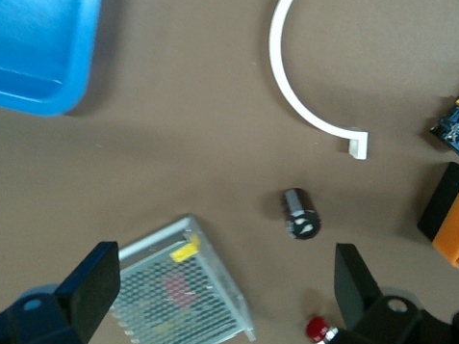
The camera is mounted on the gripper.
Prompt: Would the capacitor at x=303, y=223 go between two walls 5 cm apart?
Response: yes

